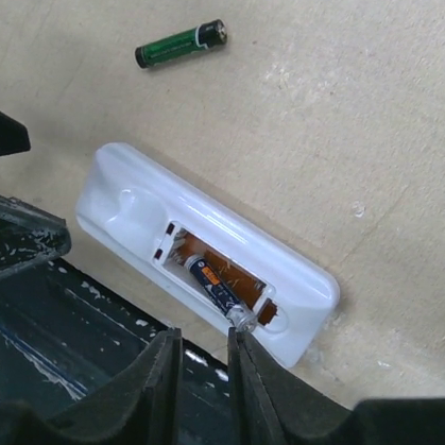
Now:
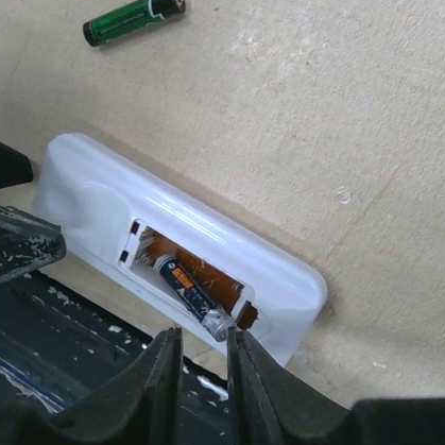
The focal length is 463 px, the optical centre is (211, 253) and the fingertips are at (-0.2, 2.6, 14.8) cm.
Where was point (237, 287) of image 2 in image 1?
[259, 286]
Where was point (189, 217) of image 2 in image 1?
[220, 221]
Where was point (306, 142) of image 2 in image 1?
[327, 161]
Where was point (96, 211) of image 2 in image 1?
[135, 213]
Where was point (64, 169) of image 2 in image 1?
[109, 174]
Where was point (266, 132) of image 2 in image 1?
[291, 150]
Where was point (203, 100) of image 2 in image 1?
[237, 120]
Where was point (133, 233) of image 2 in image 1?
[168, 233]
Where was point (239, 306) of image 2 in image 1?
[260, 303]
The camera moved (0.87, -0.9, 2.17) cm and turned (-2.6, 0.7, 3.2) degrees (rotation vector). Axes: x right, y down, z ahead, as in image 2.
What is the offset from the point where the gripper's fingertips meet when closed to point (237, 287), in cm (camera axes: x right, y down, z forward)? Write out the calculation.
Same point in image 1: (259, 286)
Lens distortion: small
Corrected for the turn = (259, 286) rotated by (2.6, -0.7, -3.2) degrees = (254, 262)
Parallax in y = 262 - 287 = -25 px
Pixels from centre = 262 - 253 = 9 px
Depth = (focal length · move down - pixels from centre · move ahead) / parallax = (463 · (-0.9) - 9 · 2.17) / (-25) = (-416.7 - 19.53) / (-25) = -436.23 / (-25) = 17.4 cm
Right of the camera = (x - centre x) · depth / focal length = (237 - 211) · 17.4 / 463 = 1.0 cm
Down from the camera = (y - centre y) · depth / focal length = (287 - 253) · 17.4 / 463 = 1.3 cm
From the fingertips = (right, down, depth) - fingertips = (1.0, 1.3, 17.4) - (-0.2, 2.6, 14.8) = (1.2, -1.3, 2.6) cm
Is that point where the fingertips would close? no
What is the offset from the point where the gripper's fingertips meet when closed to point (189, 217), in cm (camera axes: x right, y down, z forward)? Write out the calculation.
Same point in image 1: (220, 221)
Lens distortion: small
Corrected for the turn = (220, 221) rotated by (2.6, -0.7, -3.2) degrees = (212, 200)
Parallax in x = 212 - 189 = 23 px
Pixels from centre = 212 - 211 = 1 px
Depth = (focal length · move right - pixels from centre · move ahead) / parallax = (463 · 0.87 - 1 · 2.17) / 23 = (402.81 - 2.17) / 23 = 400.64 / 23 = 17.4 cm
Right of the camera = (x - centre x) · depth / focal length = (189 - 211) · 17.4 / 463 = -0.8 cm
Down from the camera = (y - centre y) · depth / focal length = (217 - 253) · 17.4 / 463 = -1.4 cm
From the fingertips = (right, down, depth) - fingertips = (-0.8, -1.4, 17.4) - (-0.2, 2.6, 14.8) = (-0.6, -4.0, 2.6) cm
Is that point where the fingertips would close? no
